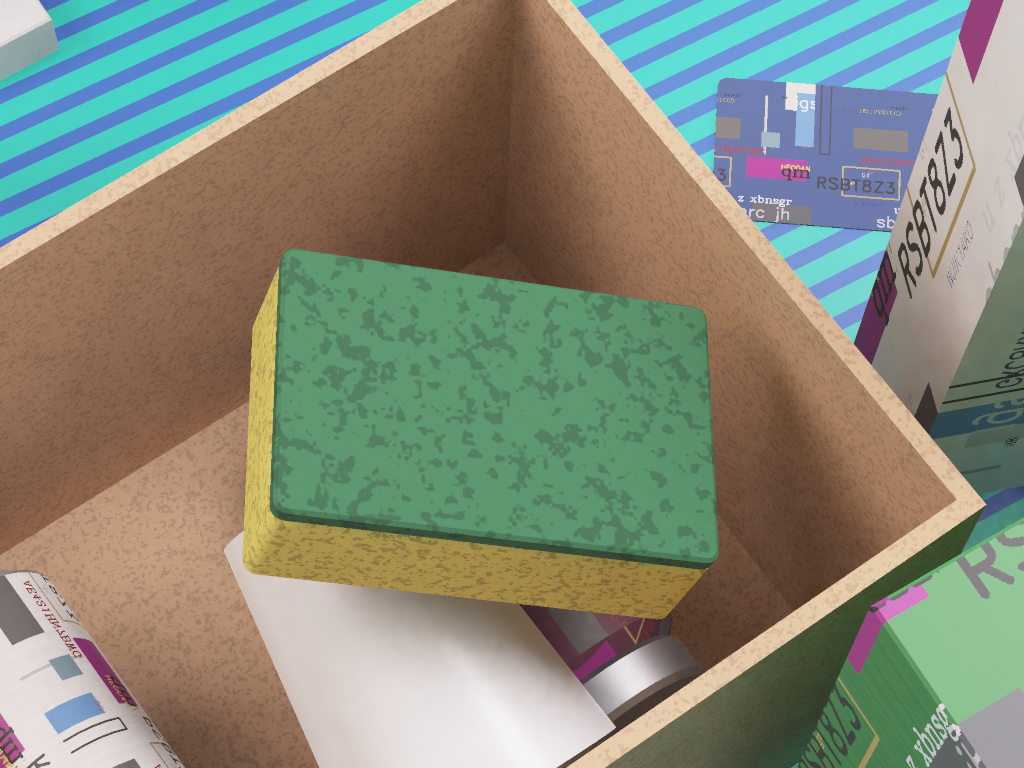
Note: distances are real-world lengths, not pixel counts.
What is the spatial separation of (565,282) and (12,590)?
0.204m

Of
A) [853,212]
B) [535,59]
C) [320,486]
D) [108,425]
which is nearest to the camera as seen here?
[320,486]

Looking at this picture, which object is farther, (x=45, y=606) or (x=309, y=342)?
(x=45, y=606)

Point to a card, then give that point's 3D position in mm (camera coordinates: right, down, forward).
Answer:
(818, 151), at (103, -78, 883)

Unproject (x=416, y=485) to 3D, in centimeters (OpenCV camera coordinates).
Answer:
(-2.3, 2.5, 63.8)

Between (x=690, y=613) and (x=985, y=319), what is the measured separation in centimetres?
15.9

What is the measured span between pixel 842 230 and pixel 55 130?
266 mm

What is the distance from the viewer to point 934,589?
495 millimetres

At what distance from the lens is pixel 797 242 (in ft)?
2.854

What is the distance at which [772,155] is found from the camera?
88.2 cm

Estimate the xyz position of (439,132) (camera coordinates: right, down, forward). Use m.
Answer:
(-0.021, -0.074, 0.766)

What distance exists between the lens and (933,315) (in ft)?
2.450

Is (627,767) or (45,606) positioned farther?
(45,606)

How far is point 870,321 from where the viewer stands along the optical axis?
82.2 centimetres

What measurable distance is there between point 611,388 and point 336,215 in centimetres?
13.7

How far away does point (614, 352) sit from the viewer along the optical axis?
67.3 centimetres

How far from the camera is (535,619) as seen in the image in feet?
2.450

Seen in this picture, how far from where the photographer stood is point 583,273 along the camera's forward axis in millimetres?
810
